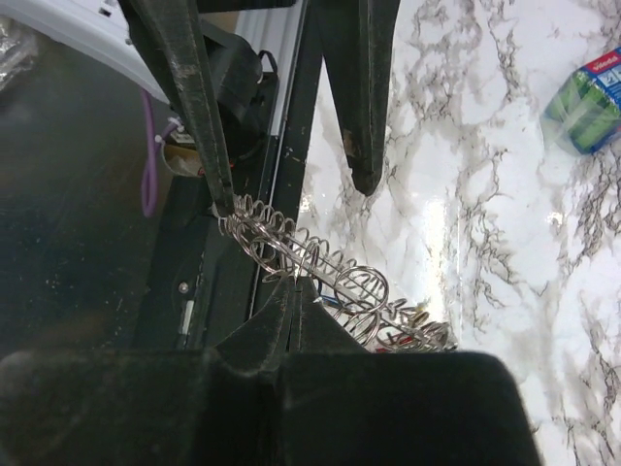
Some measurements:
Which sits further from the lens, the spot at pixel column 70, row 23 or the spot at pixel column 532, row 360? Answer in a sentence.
For the spot at pixel column 532, row 360 versus the spot at pixel column 70, row 23, the deeper object is the spot at pixel column 532, row 360.
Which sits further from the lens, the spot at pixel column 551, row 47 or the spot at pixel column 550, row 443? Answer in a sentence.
For the spot at pixel column 550, row 443 versus the spot at pixel column 551, row 47, the deeper object is the spot at pixel column 551, row 47.
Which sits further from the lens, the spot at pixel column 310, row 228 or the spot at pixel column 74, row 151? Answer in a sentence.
For the spot at pixel column 74, row 151 versus the spot at pixel column 310, row 228, the deeper object is the spot at pixel column 74, row 151.
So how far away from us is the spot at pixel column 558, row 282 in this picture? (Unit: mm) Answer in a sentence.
The distance from the camera to the spot at pixel column 558, row 282 is 365 millimeters.
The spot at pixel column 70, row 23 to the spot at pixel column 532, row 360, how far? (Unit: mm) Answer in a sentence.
The 3D distance between the spot at pixel column 70, row 23 and the spot at pixel column 532, row 360 comes to 491 millimeters.
